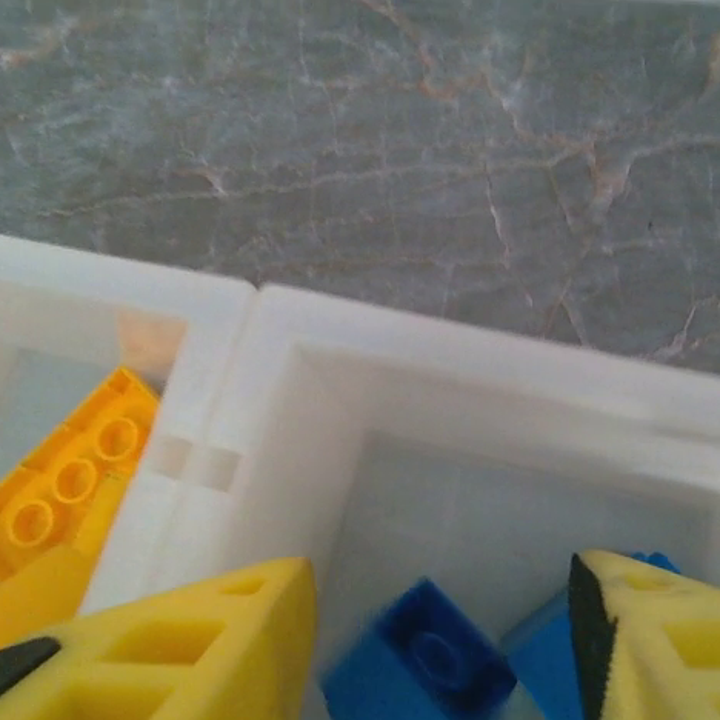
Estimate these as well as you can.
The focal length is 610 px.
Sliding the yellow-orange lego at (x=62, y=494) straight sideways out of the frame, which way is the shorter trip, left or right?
Left.

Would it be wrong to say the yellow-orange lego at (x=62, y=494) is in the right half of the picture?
Yes.

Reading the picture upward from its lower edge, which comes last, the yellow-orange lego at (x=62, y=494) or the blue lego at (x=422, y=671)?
The yellow-orange lego.

